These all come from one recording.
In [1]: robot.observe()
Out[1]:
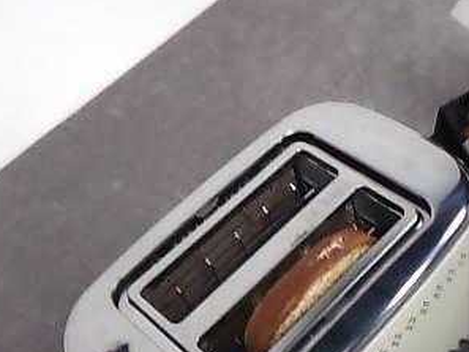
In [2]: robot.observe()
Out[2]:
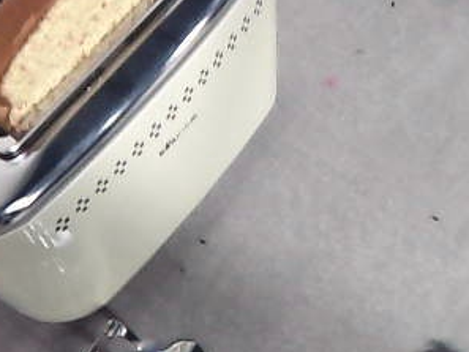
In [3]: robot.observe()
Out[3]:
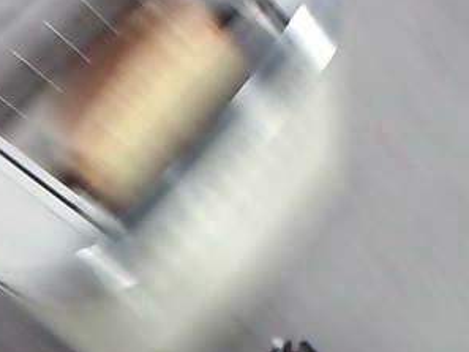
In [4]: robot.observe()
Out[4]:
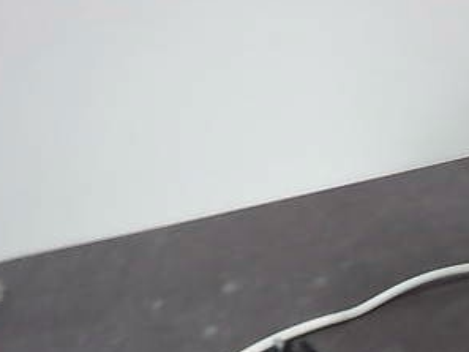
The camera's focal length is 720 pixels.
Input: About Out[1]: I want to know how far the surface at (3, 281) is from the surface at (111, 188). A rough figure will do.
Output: roughly 135 millimeters
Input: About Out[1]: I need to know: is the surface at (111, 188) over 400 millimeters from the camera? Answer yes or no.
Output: Yes
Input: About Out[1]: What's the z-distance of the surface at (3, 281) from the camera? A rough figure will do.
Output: About 697 millimeters from the camera.
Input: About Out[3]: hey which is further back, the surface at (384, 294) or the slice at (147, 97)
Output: It would be the surface at (384, 294).
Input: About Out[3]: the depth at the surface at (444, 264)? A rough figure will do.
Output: The depth is 523 millimeters.
